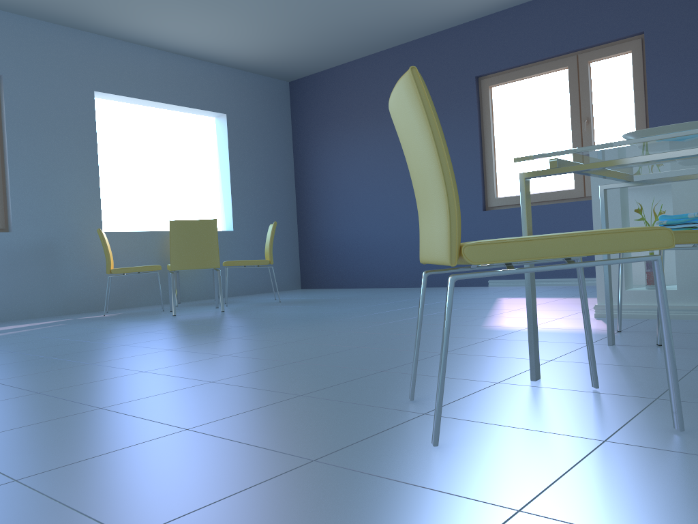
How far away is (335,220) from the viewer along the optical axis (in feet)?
22.6

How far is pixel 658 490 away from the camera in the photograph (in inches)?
33.9

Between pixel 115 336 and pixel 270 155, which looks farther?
pixel 270 155

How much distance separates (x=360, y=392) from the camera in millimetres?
1590

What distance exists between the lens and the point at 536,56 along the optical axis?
5.28m

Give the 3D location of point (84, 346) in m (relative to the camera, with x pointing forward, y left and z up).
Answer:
(2.90, 1.27, -0.41)

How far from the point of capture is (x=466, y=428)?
4.00 feet

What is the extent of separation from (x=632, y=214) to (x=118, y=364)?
2.54 m

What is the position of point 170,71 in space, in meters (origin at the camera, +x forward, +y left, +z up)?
(6.04, 1.79, 1.90)

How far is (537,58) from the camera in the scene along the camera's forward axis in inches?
208

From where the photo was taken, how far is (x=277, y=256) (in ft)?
23.1

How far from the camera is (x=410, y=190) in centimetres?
621

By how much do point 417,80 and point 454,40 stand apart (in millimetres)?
5093

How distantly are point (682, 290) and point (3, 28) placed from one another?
5.20 m

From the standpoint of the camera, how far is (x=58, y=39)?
5209mm

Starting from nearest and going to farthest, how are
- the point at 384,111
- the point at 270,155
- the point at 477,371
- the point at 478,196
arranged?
the point at 477,371
the point at 478,196
the point at 384,111
the point at 270,155

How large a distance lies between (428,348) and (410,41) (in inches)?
183

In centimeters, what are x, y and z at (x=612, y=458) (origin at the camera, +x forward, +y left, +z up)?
(100, -44, -33)

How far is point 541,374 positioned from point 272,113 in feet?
19.5

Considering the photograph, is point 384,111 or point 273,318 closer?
point 273,318

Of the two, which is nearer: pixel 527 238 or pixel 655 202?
pixel 527 238

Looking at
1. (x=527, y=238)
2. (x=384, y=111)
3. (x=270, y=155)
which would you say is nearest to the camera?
(x=527, y=238)

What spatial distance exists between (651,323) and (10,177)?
4.72 meters
